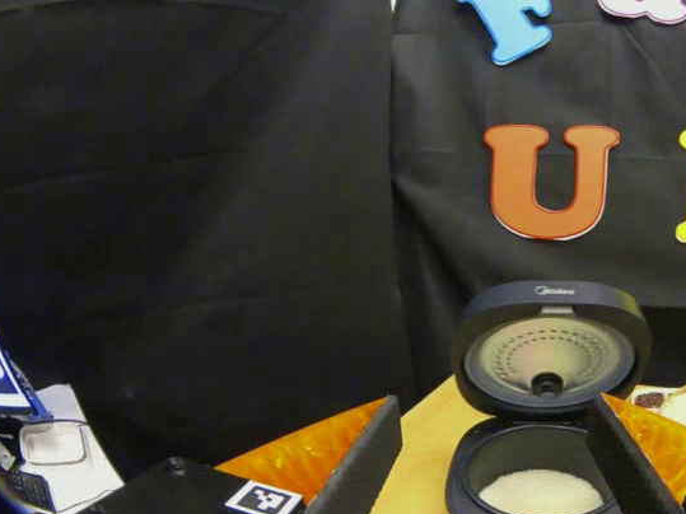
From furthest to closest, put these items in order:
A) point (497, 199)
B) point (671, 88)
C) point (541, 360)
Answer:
point (497, 199), point (671, 88), point (541, 360)

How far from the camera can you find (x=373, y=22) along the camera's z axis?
2.867 feet

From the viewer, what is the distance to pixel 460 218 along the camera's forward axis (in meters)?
0.93

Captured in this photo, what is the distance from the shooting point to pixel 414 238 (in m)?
1.02

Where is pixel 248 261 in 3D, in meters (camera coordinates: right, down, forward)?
(-0.197, 0.012, 0.823)

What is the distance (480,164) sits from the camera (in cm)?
87.6

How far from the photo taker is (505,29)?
0.77 m

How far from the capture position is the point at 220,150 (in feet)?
2.47

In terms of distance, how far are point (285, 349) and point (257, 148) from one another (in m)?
0.48

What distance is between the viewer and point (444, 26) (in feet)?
2.83

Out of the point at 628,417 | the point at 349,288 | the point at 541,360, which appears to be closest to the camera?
the point at 628,417

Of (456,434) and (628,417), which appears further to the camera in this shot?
(456,434)

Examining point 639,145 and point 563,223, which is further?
point 563,223

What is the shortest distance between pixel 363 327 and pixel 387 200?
14.02 inches

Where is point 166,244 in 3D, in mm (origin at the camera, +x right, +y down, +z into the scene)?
(-344, -18, 721)

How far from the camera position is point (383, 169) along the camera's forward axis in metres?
0.97

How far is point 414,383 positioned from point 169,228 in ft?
2.59

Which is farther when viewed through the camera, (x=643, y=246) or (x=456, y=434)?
(x=643, y=246)

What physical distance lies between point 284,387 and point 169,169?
0.56m

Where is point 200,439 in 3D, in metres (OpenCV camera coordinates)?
(-0.360, 0.438, 0.781)

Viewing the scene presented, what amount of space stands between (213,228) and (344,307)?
0.37 meters

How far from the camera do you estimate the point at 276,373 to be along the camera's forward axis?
88.2 centimetres

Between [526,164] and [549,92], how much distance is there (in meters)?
0.20
